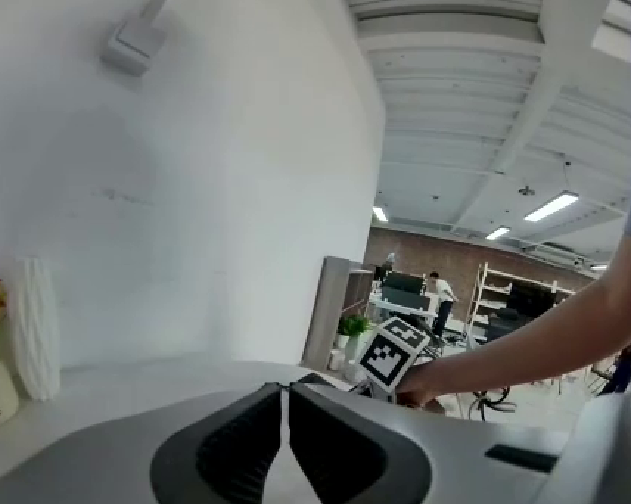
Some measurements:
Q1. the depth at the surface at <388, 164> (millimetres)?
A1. The depth is 3062 mm.

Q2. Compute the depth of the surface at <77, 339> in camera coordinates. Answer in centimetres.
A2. About 23.1 cm.

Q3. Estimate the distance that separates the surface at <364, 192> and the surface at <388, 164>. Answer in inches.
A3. They're about 69.7 in apart.

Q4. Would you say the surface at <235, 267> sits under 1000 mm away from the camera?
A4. Yes

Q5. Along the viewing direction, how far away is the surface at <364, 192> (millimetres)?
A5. Maybe 1633 mm.

